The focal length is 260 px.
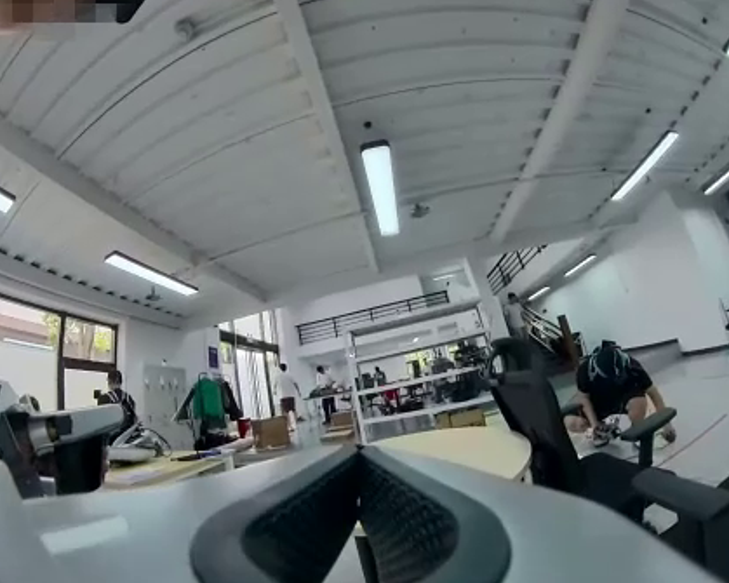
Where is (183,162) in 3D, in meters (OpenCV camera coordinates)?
(-1.361, -1.008, 1.698)

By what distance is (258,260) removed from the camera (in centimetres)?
327.9

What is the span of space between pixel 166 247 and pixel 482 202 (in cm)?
353.6

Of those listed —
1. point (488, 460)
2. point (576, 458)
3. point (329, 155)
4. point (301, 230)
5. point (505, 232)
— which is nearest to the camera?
point (576, 458)

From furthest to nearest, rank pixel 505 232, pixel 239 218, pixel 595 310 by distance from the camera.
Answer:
pixel 595 310, pixel 505 232, pixel 239 218

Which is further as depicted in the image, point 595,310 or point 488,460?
point 595,310

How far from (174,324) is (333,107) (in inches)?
176.49

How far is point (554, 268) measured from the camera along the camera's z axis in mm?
4842

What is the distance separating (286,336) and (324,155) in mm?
5021

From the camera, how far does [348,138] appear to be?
1914mm

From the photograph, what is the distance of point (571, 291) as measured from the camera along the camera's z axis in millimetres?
5097

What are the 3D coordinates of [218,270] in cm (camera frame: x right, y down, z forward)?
(-184.5, -29.3, 310.0)

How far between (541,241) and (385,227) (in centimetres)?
287.4

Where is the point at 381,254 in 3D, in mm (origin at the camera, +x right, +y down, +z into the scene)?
(254, -538, 3840)

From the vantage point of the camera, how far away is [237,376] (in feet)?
16.723

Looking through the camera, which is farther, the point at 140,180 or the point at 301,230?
the point at 301,230

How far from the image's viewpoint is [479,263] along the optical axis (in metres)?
3.755

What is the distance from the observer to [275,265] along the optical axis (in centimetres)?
351.6

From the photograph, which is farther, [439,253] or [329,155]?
[439,253]

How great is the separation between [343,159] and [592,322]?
231.49 inches

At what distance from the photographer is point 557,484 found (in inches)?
24.94

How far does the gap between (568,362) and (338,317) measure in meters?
5.546

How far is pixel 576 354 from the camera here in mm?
4574
